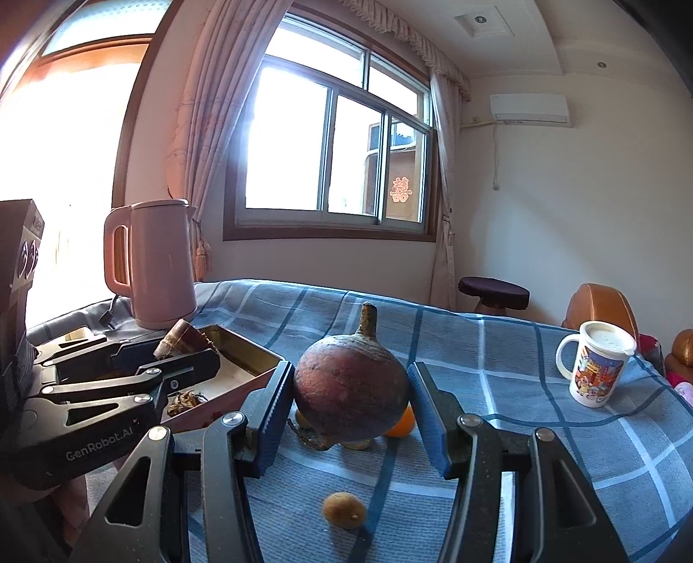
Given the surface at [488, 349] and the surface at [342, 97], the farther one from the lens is the surface at [342, 97].
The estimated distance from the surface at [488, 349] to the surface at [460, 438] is 330 mm.
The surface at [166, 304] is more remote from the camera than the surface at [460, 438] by 322 mm.
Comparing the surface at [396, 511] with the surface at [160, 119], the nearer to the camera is the surface at [396, 511].
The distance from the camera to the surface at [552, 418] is 223 mm.
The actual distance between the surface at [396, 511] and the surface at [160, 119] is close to 1364 mm.
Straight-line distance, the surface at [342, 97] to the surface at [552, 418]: 1892 mm.
